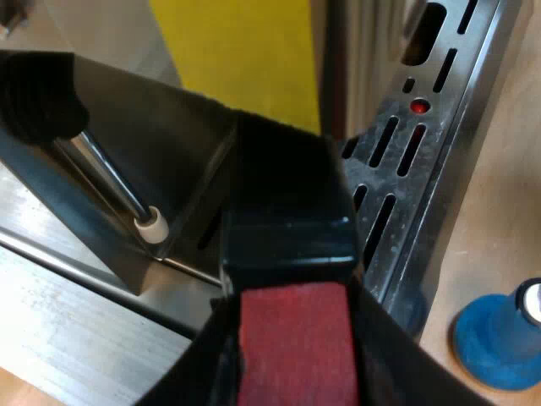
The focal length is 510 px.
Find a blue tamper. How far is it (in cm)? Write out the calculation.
Location: (499, 334)
Opposite edges: (495, 294), (495, 388)
Apparent span = 388 − 294 = 94 px
Physical span ≈ 4.9 cm
Depth = focal length × physical span ÷ apparent span = 510 × 4.9 ÷ 94 = 26.6 cm
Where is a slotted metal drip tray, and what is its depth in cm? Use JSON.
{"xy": [406, 152], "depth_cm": 27.6}
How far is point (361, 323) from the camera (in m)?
0.10
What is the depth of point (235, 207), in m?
0.11
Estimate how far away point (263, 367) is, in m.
0.09
